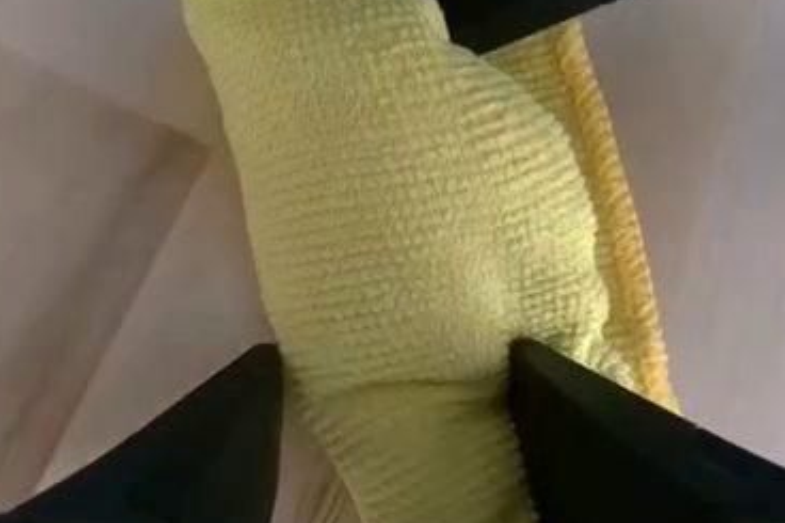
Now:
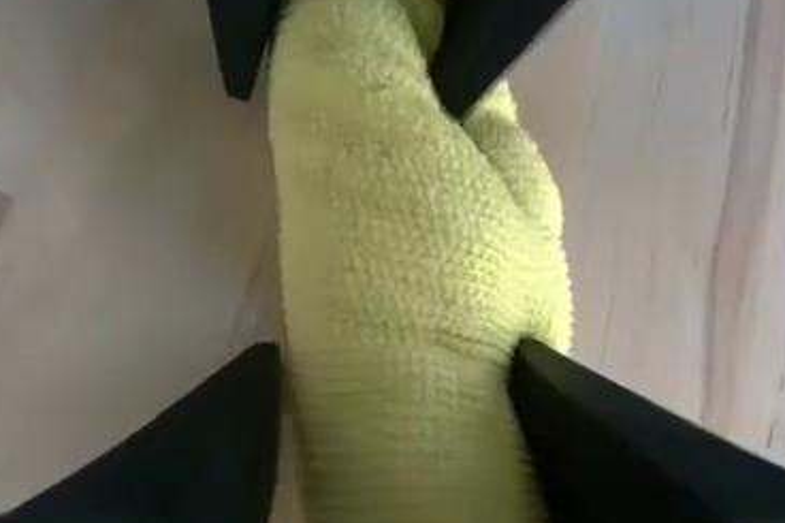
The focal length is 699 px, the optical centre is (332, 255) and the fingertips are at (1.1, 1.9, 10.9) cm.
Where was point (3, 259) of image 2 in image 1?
[198, 203]
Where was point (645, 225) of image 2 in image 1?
[771, 245]
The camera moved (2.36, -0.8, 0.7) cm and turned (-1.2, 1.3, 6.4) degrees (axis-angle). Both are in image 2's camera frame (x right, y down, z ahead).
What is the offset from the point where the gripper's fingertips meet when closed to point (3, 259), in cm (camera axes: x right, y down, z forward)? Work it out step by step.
In image 1: (198, 203)
Lens distortion: small
With the camera's turn undone = (198, 203) rotated by (1.2, -1.3, -6.4) degrees = (175, 204)
Shift in x = 175 − 3 = 172 px
Pixels from centre = 175 − 332 = -157 px
Depth = (focal length × move right − pixels from centre × move ahead) ÷ shift = (699 × 2.36 − (-157) × 0.7) ÷ 172 = (1649.64 − (-109.9)) ÷ 172 = 1759.54 ÷ 172 = 10.2 cm
Right of the camera = (x − centre x) × depth ÷ focal length = (3 − 332) × 10.2 ÷ 699 = -4.8 cm
Down from the camera = (y − centre y) × depth ÷ focal length = (259 − 255) × 10.2 ÷ 699 = 0.1 cm
Offset = (right, down, depth) − fingertips = (-4.8, 0.1, 10.2) − (1.1, 1.9, 10.9) = (-5.9, -1.8, -0.7) cm
Between the fingers? no
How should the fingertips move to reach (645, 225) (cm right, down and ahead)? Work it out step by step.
In image 1: (771, 245)
Lens distortion: small
With the camera's turn undone = (771, 245) rotated by (1.2, -1.3, -6.4) degrees = (745, 183)
Shift in x = 745 − 645 = 100 px
Pixels from centre = 745 − 332 = 413 px
Depth = (focal length × move right − pixels from centre × move ahead) ÷ shift = (699 × 2.36 − 413 × 0.7) ÷ 100 = (1649.64 − 289.1) ÷ 100 = 1360.54 ÷ 100 = 13.6 cm
Right of the camera = (x − centre x) × depth ÷ focal length = (645 − 332) × 13.6 ÷ 699 = 6.1 cm
Down from the camera = (y − centre y) × depth ÷ focal length = (225 − 255) × 13.6 ÷ 699 = -0.6 cm
Offset = (right, down, depth) − fingertips = (6.1, -0.6, 13.6) − (1.1, 1.9, 10.9) = (5.0, -2.5, 2.7) cm
Between the fingers? no
